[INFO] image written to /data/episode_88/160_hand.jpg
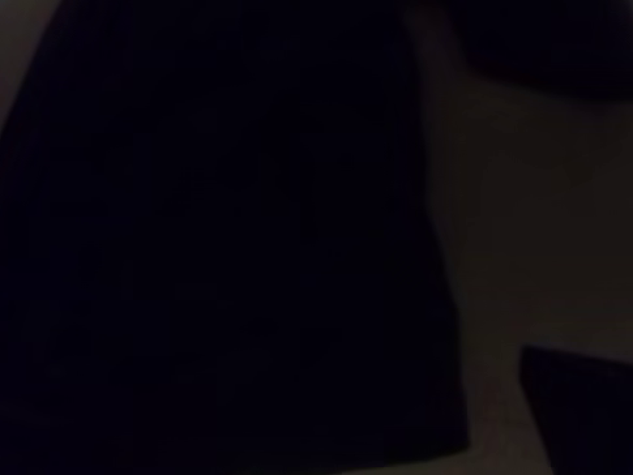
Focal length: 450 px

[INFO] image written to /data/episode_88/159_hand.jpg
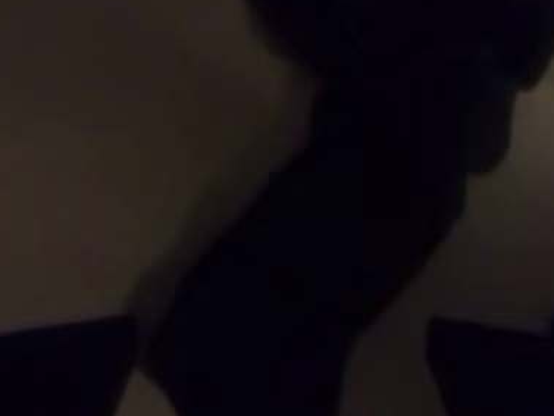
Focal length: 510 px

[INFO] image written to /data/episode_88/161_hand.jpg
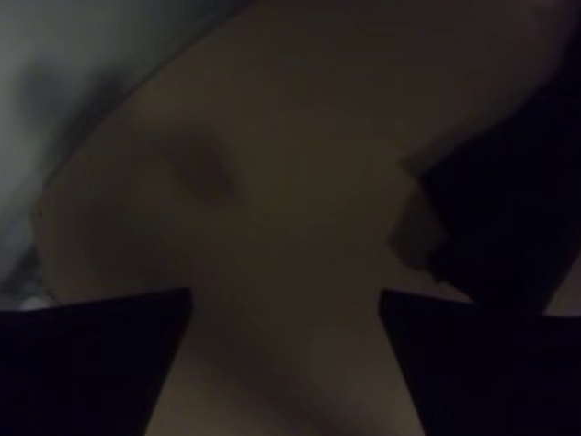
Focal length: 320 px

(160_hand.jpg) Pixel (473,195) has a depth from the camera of 156 mm.
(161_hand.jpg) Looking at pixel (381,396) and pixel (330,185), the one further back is pixel (330,185).
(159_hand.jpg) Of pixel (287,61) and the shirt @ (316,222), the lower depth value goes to the shirt @ (316,222).
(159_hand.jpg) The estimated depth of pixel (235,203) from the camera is 315 mm.
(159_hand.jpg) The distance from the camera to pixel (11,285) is 250 mm.
